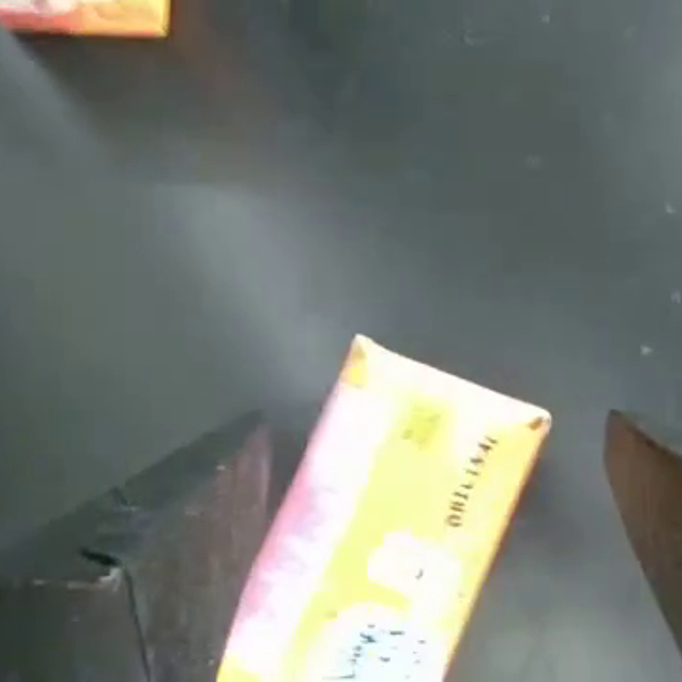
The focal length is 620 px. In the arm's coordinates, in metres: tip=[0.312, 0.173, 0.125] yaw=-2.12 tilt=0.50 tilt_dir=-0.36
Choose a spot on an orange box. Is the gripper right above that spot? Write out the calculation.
Orange box: pixel (374, 559)
Where the gripper would land: (454, 442)
Error right in the picture: about -0.014 m
Error up in the picture: about -0.021 m
Picture right, in the arm's axes = (cos(yaw), sin(yaw)) = (cos(-2.12), sin(-2.12)) = (-0.522, -0.853)
Picture up, in the arm's axes = (-sin(yaw), cos(yaw)) = (0.853, -0.522)
Move = error right * picture right + error up * picture up = -0.014 * (-0.522, -0.853) + (-0.021) * (0.853, -0.522) = (-0.011, 0.023) m
New position = tip + move = (0.312, 0.173) + (-0.011, 0.023) = (0.301, 0.196) m
Distance to move = sqrt((-0.011)^2 + 0.023^2) = 0.025 m
Lined up (within 0.02 m)? 0.025 >= 0.02, so no
